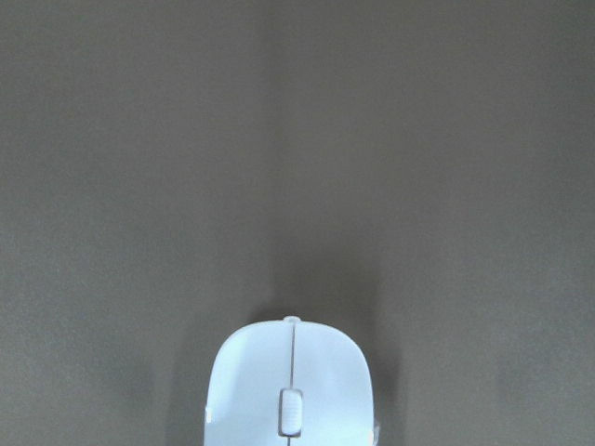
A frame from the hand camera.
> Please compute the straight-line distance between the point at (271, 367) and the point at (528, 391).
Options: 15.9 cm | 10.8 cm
10.8 cm
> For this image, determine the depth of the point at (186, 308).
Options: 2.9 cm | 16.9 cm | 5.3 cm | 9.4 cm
16.9 cm
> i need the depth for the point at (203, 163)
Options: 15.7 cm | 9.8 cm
15.7 cm
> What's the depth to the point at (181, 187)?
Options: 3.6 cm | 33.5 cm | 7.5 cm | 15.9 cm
15.9 cm
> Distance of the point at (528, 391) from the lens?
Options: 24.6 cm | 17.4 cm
17.4 cm
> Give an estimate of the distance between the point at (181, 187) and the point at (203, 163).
1.2 cm
